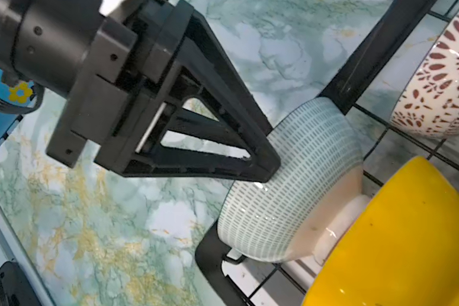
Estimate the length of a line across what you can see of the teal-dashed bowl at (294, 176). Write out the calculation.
Real span ≈ 9.6 cm
Opposite edges: (237, 250), (350, 125)
Span in pixels = √((350 − 237)² + (250 − 125)²) = 169 px
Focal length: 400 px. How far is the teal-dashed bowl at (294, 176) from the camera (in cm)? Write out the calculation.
Distance = focal length × real span / span in pixels = 400 × 9.6 / 169 = 22.7 cm
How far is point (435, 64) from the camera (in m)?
0.214
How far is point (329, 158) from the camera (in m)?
0.222
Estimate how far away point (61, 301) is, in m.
0.380
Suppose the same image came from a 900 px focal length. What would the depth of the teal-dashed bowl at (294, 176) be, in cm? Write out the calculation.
Distance = focal length × real span / span in pixels = 900 × 9.6 / 169 = 51.1 cm
